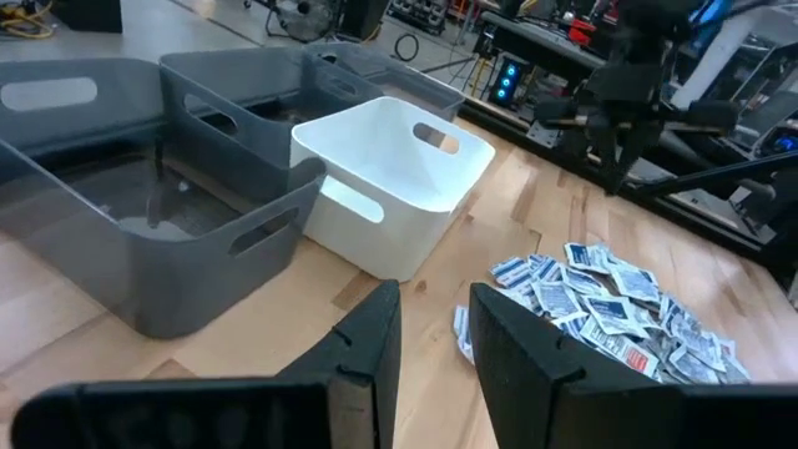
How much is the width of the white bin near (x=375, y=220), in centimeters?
14.1 cm

